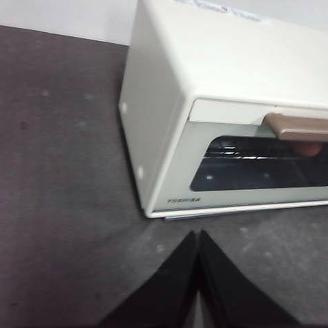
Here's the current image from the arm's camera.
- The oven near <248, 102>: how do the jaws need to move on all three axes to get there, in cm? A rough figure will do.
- 4 cm right, 3 cm up, 16 cm forward
